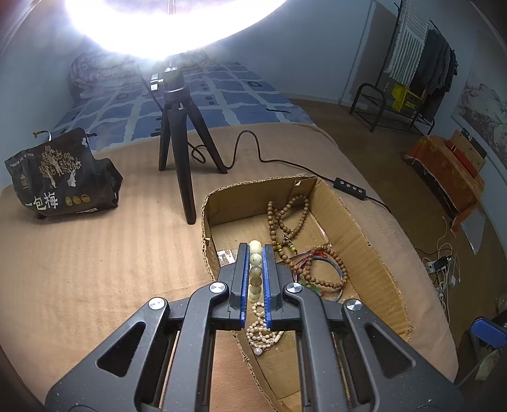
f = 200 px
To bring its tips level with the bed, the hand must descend 11.0 centimetres.
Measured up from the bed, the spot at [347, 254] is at 2.3 centimetres.
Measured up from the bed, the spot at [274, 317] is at 15.1 centimetres.
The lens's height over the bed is 23.0 centimetres.
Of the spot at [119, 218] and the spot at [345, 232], the spot at [345, 232] is higher.
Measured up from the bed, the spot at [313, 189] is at 4.4 centimetres.
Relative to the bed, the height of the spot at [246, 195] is 5.0 centimetres.
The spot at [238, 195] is 5.3 centimetres above the bed.
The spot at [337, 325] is 15.3 centimetres above the bed.
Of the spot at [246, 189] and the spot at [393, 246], the spot at [246, 189] is higher.
